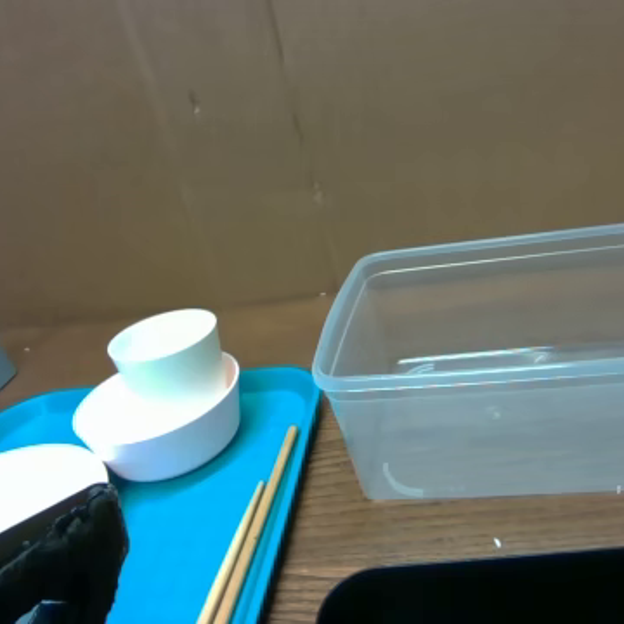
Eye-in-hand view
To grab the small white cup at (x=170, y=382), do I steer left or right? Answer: left
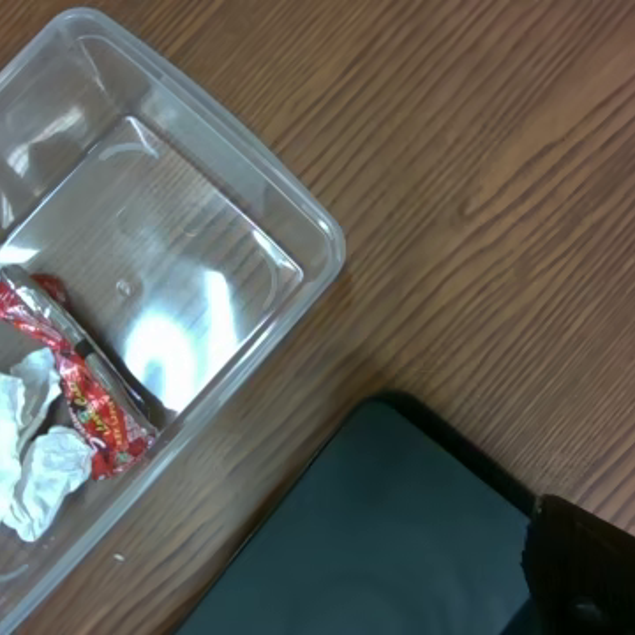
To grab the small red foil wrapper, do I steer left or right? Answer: left
